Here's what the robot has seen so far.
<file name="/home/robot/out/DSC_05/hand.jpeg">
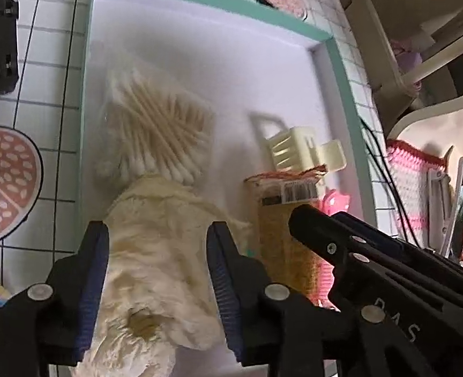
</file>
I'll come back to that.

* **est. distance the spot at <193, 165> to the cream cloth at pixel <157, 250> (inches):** 2
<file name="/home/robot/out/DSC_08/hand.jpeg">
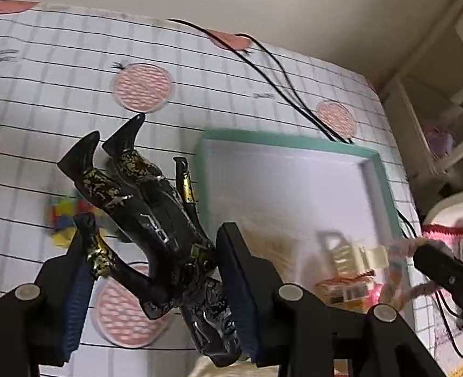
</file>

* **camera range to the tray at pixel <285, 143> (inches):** 13
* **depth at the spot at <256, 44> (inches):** 17
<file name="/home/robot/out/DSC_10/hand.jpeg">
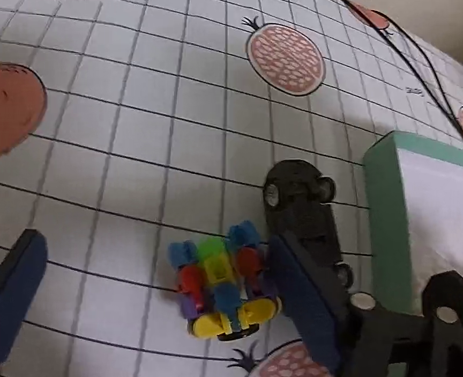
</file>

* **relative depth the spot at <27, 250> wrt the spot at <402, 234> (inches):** -3
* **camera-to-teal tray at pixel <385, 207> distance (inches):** 7
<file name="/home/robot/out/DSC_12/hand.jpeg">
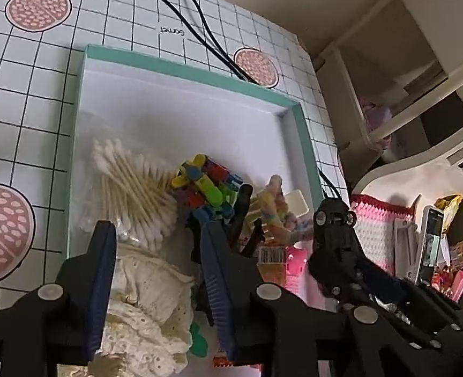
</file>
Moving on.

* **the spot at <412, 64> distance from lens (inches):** 25
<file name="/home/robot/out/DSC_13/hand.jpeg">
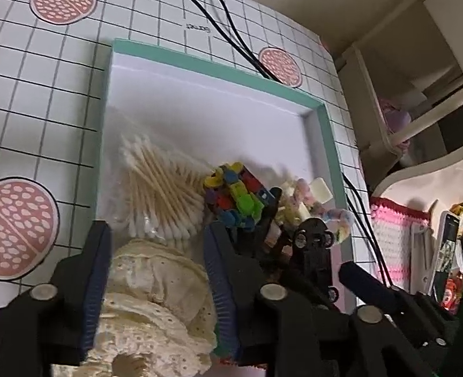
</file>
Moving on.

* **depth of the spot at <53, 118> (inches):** 8
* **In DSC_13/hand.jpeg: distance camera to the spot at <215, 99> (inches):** 12
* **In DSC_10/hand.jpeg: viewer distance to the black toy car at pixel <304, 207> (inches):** 6
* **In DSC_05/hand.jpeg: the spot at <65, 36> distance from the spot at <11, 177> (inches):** 4
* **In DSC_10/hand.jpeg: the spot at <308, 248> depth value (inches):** 6
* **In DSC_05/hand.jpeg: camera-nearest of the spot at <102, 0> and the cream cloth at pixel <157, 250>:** cream cloth at pixel <157, 250>
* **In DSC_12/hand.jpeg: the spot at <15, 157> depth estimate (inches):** 7
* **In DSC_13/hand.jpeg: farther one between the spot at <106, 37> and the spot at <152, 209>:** spot at <106, 37>
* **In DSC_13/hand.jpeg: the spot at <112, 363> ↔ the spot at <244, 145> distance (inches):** 8
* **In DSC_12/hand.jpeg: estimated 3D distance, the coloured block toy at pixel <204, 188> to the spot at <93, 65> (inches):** 5
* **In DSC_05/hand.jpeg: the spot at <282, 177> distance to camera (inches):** 8
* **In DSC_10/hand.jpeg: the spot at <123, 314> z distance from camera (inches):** 5
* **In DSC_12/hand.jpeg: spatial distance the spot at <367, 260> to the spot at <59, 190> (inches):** 9
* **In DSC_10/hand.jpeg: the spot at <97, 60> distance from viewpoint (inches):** 6
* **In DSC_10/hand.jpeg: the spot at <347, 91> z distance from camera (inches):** 9
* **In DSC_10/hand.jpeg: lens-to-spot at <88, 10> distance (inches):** 7
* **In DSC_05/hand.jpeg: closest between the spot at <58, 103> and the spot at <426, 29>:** spot at <58, 103>
